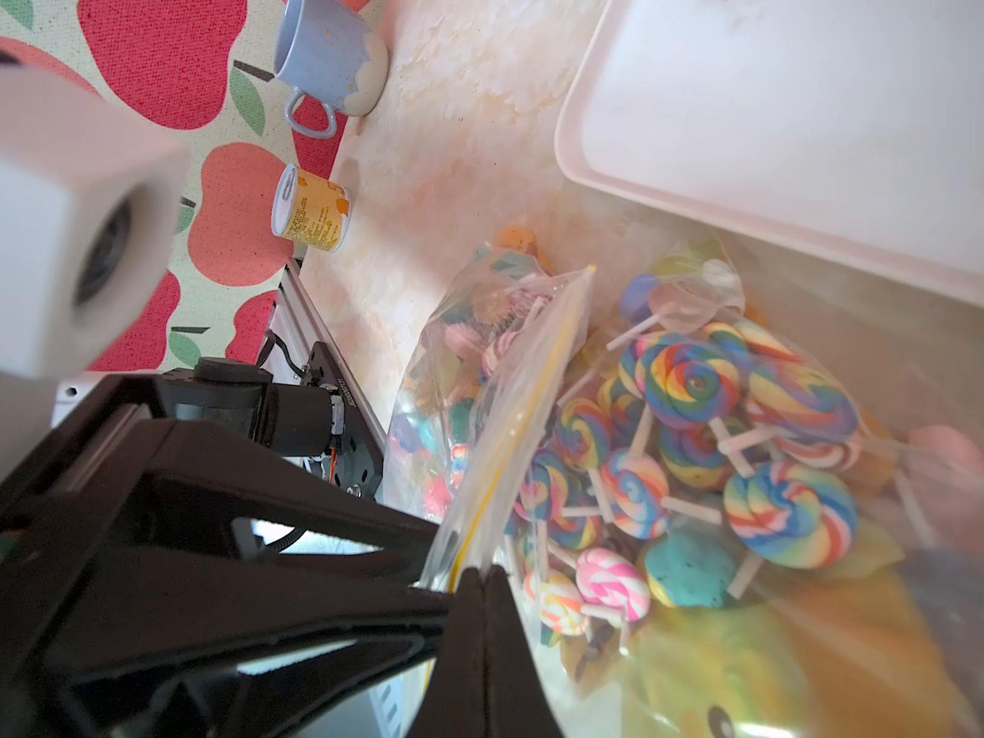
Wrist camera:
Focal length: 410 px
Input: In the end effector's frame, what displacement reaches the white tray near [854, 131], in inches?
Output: 5.0 right, 3.5 up, 3.8 forward
